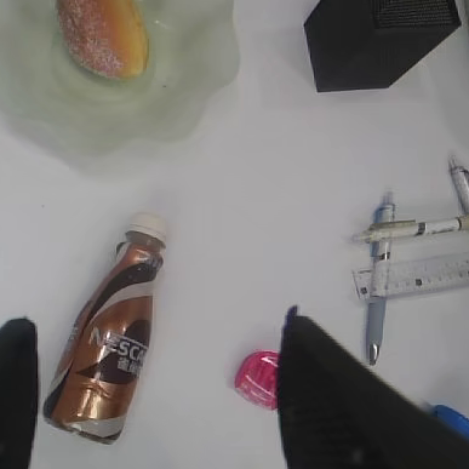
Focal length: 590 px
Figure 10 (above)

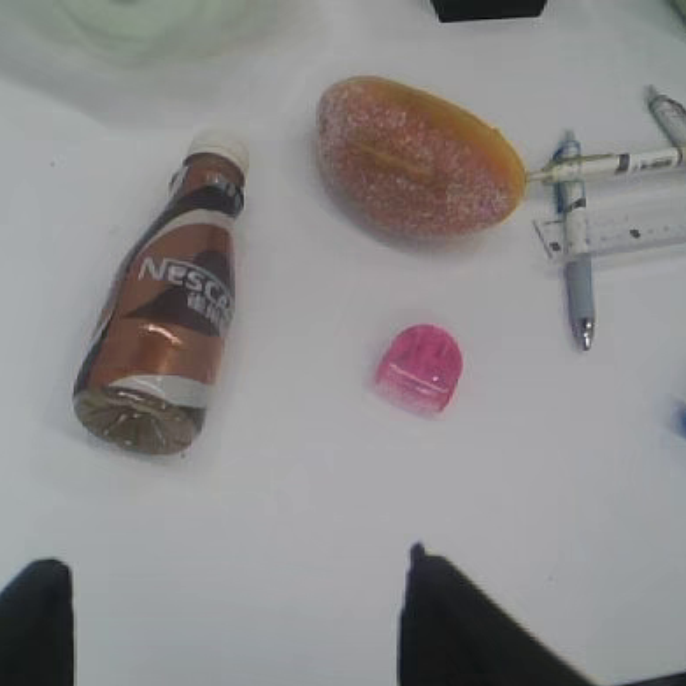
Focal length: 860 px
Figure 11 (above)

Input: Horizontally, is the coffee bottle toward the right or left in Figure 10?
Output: left
